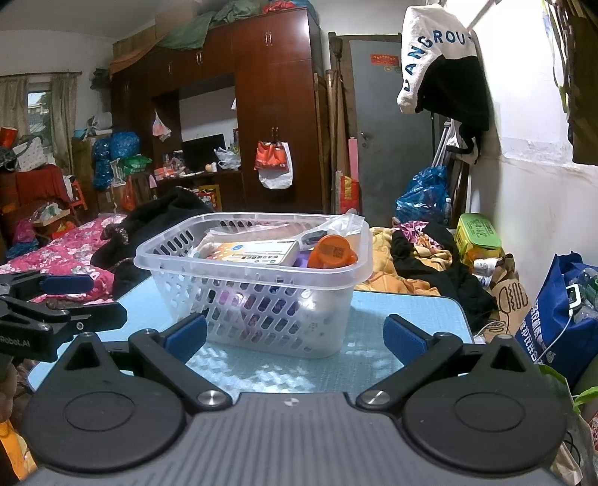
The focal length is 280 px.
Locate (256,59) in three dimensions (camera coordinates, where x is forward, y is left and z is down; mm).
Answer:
(2090, 366, -1727)

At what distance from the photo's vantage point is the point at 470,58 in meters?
0.890

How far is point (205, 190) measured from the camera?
271.2 cm

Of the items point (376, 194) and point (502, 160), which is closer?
point (502, 160)

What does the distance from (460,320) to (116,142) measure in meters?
3.318

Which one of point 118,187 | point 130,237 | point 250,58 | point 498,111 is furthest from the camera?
point 118,187

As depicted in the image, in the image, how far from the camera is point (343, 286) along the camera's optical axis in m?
0.238

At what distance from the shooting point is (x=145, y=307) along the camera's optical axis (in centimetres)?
41.8

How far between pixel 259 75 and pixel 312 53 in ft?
1.683

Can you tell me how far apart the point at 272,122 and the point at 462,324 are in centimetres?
236.9

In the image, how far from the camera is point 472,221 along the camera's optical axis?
106.0 cm

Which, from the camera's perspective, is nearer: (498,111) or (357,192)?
(498,111)

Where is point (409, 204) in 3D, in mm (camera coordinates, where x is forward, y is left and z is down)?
(1451, -627, -254)

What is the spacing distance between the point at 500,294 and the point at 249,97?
2.433 m

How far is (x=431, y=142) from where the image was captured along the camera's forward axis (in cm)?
228.1

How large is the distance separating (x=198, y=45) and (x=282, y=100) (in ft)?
3.685

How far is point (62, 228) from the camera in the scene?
6.596ft

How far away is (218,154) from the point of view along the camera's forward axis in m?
2.650

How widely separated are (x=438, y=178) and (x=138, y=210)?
1.804 meters

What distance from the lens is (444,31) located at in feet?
2.855

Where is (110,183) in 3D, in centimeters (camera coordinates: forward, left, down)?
(255.8, 207.5, -74.5)

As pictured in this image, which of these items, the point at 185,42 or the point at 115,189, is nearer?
the point at 185,42

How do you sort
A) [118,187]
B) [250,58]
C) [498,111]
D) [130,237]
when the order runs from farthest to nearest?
[118,187], [250,58], [130,237], [498,111]
